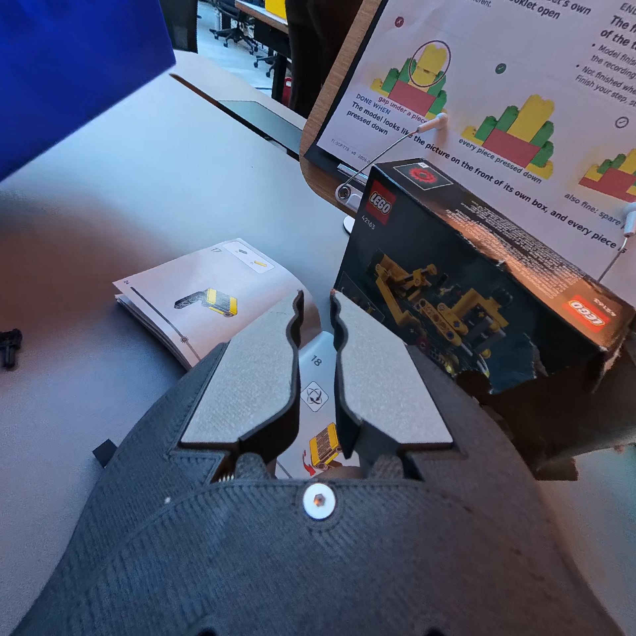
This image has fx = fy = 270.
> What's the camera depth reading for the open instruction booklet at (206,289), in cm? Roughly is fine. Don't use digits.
Eighteen centimetres.
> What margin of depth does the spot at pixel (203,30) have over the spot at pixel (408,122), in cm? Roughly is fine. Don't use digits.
Three hundred sixty-four centimetres.
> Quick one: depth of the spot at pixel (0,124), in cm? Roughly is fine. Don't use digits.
Fifteen centimetres.
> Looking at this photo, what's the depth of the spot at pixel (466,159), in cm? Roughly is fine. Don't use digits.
Twenty-one centimetres.
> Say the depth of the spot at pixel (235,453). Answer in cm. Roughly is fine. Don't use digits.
Six centimetres.
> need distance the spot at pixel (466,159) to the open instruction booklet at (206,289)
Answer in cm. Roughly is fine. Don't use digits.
Twenty-two centimetres.
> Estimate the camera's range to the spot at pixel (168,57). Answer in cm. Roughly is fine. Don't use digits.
Twenty centimetres.
